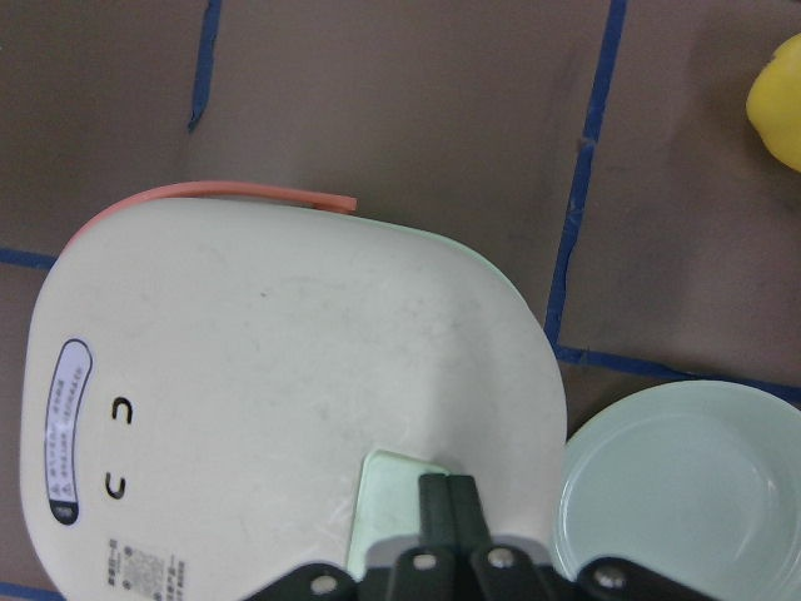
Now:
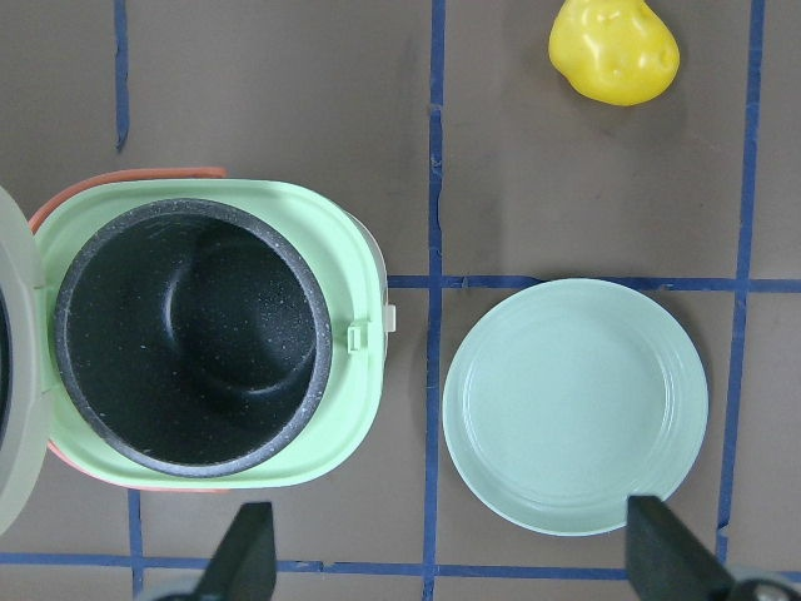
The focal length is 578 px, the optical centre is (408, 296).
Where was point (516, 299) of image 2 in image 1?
[648, 394]
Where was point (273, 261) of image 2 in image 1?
hidden
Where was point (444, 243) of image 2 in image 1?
[567, 308]
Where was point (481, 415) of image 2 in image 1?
[575, 520]
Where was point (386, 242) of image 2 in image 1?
hidden
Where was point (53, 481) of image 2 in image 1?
hidden
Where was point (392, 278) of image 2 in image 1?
hidden
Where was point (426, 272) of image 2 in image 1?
hidden
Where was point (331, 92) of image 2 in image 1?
[462, 101]
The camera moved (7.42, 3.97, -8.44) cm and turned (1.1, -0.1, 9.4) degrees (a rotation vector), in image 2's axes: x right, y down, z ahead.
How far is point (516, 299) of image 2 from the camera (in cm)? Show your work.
Same point in image 1: (648, 394)
Lens distortion: small
With the camera's turn undone = (648, 394) rotated by (-1.1, 0.1, -9.4) degrees = (664, 365)
Disparity in x = 664 − 516 = 148 px
Pixels from centre = 664 − 408 = 256 px
Depth = (focal length × move right − pixels from centre × move ahead) ÷ disparity = (578 × 7.42 − 256 × (-8.44)) ÷ 148 = (4288.76 − (-2160.64)) ÷ 148 = 6449.4 ÷ 148 = 43.6 cm
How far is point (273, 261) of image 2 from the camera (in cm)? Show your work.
Same point in image 1: hidden, so can't triangulate
Estimated depth ≈ 38.7 cm
